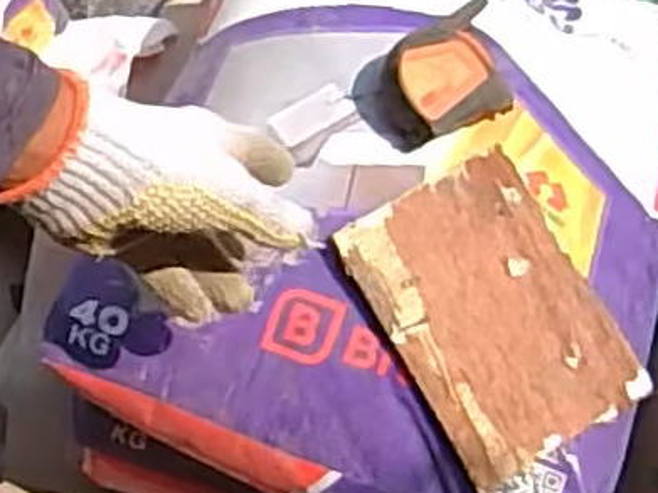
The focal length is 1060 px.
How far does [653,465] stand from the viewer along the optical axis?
2.310 ft

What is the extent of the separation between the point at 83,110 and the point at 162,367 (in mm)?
246

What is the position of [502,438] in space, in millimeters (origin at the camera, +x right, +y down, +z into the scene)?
(94, 105, 596)

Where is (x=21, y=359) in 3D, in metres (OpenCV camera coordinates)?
(-0.259, 0.094, 0.881)

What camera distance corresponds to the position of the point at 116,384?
625 mm

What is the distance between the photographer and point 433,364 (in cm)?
59.9

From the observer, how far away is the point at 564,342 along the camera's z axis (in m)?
0.615

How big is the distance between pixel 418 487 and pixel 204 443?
12.8 cm

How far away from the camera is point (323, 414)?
1.994 feet

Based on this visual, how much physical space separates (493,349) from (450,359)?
2.6 centimetres

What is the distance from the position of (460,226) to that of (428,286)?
0.041m

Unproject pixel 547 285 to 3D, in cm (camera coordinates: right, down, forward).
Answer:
(12.5, 2.2, 62.1)

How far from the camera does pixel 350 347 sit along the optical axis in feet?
1.988

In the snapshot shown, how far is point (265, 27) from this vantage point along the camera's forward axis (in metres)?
0.678

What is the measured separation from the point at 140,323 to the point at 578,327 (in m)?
0.252

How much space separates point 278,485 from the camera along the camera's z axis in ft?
2.081

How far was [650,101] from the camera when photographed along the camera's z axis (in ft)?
2.384
